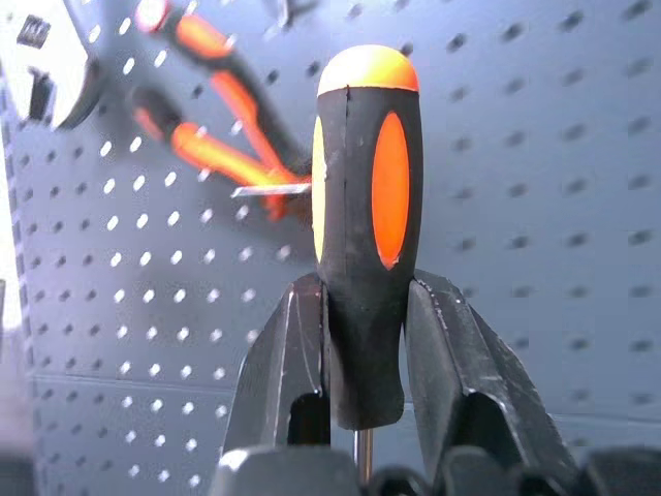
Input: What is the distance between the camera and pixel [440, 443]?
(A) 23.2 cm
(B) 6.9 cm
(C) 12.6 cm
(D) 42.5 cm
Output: B
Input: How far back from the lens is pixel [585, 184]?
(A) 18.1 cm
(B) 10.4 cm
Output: A
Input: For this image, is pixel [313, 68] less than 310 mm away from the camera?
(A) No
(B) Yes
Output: B
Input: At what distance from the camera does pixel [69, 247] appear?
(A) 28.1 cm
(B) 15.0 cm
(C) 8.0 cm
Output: A
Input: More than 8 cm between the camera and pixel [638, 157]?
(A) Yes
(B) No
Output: A
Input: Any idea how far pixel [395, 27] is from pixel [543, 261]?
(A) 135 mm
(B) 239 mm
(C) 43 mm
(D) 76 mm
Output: A
